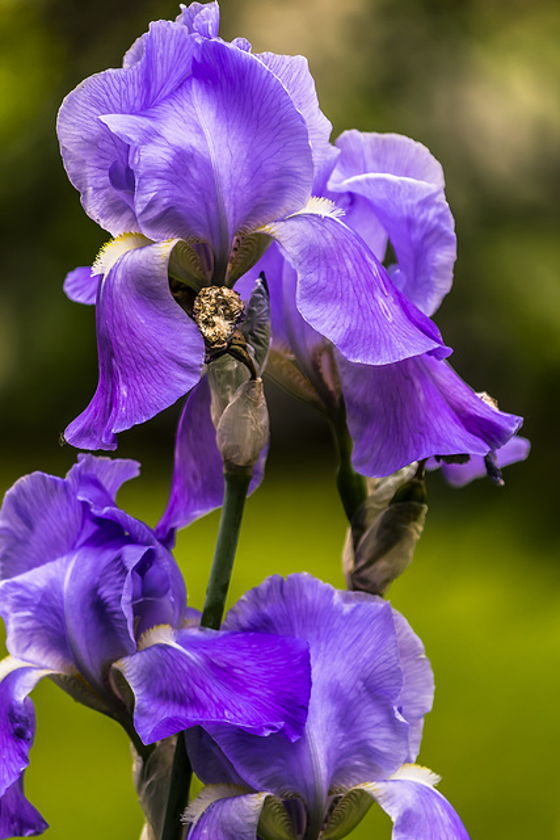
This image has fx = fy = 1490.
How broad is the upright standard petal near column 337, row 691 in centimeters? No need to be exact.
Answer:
Roughly 7 cm.
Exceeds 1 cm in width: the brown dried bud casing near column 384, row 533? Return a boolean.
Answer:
true
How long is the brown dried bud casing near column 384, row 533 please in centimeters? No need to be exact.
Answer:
close to 5 cm
